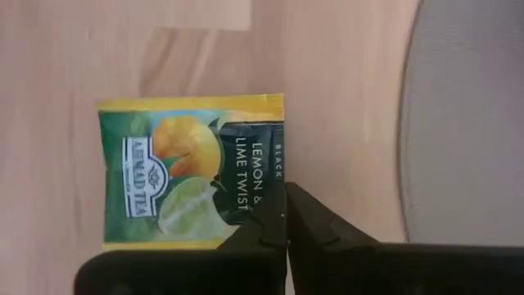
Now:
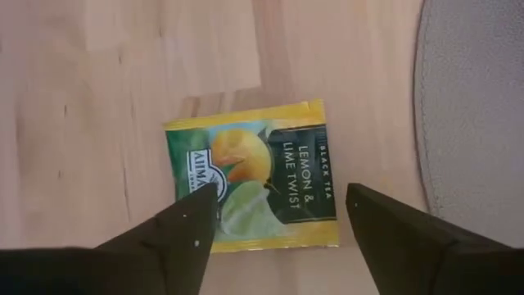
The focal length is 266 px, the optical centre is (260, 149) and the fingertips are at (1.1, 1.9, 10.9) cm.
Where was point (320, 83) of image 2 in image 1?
[308, 45]
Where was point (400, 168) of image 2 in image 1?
[383, 141]
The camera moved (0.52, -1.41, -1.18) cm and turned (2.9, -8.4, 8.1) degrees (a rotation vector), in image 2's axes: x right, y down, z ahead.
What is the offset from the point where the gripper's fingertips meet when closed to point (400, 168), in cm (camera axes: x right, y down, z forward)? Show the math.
In image 1: (383, 141)
Lens distortion: small
With the camera's turn undone = (383, 141) rotated by (-2.9, 8.4, -8.1) degrees = (432, 133)
Shift in y = 133 - 168 = -35 px
Pixels from centre = 133 - 149 = -16 px
Depth = (focal length × move down - pixels from centre × move ahead) / shift = (266 × (-1.41) - (-16) × (-1.18)) / (-35) = (-375.06 - 18.88) / (-35) = -393.94 / (-35) = 11.3 cm
Right of the camera = (x - centre x) × depth / focal length = (400 - 260) × 11.3 / 266 = 5.9 cm
Down from the camera = (y - centre y) × depth / focal length = (168 - 149) × 11.3 / 266 = 0.8 cm
From the fingertips = (right, down, depth) - fingertips = (5.9, 0.8, 11.3) - (1.1, 1.9, 10.9) = (4.8, -1.1, 0.4) cm
If I closed now, would that point be between the fingertips? maybe
